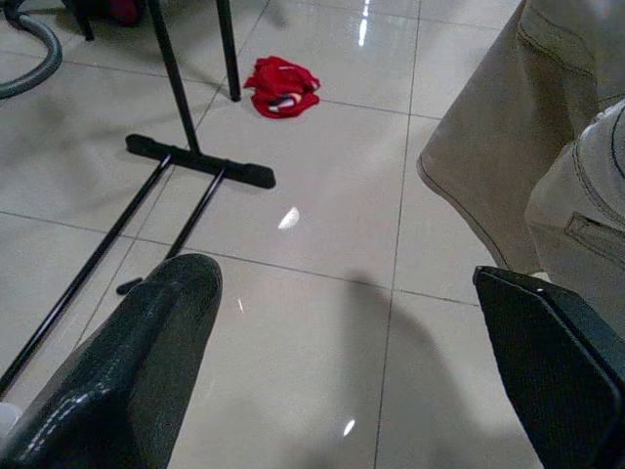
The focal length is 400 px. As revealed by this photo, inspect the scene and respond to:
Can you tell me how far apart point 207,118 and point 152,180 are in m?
0.257

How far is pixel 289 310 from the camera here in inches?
31.52

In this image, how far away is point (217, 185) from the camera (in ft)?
3.124

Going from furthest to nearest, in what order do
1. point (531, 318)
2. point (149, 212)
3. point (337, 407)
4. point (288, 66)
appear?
point (288, 66)
point (149, 212)
point (337, 407)
point (531, 318)

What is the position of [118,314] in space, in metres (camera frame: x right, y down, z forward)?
(-0.035, 0.014, 0.070)

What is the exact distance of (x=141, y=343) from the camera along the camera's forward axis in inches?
2.48

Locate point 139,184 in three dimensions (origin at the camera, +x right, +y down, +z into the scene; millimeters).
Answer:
(-431, -120, 964)

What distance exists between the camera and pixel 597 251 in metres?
0.208

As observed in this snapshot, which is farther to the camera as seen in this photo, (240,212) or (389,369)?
(240,212)

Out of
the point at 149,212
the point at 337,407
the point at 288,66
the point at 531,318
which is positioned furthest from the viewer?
the point at 288,66

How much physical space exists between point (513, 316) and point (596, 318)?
0.056 feet

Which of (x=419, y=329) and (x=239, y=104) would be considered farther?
(x=239, y=104)

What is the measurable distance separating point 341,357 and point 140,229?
530mm

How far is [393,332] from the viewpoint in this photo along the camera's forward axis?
779 millimetres

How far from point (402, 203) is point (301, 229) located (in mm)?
254

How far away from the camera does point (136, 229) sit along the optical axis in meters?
0.895

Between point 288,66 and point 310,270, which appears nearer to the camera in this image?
point 310,270

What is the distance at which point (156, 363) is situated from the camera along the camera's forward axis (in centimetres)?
6.5

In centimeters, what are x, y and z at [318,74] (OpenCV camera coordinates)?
(1.1, -49.0, 121.8)

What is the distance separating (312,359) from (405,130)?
672mm

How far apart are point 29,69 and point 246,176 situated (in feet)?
2.717

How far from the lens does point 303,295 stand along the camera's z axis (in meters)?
0.818

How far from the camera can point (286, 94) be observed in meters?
1.107
